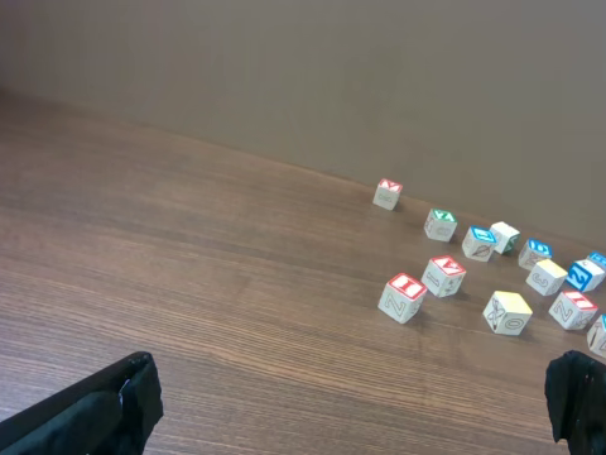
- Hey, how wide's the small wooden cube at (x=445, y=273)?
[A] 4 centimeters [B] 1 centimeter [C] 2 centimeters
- A
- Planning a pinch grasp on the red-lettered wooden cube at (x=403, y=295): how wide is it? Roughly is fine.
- 4 centimeters
